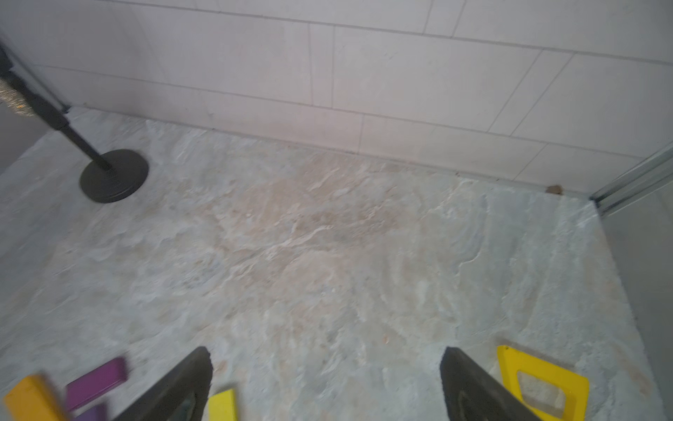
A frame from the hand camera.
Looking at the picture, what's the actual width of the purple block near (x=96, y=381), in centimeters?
3.3 cm

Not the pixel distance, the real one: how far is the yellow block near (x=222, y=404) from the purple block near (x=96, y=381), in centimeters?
16.4 cm

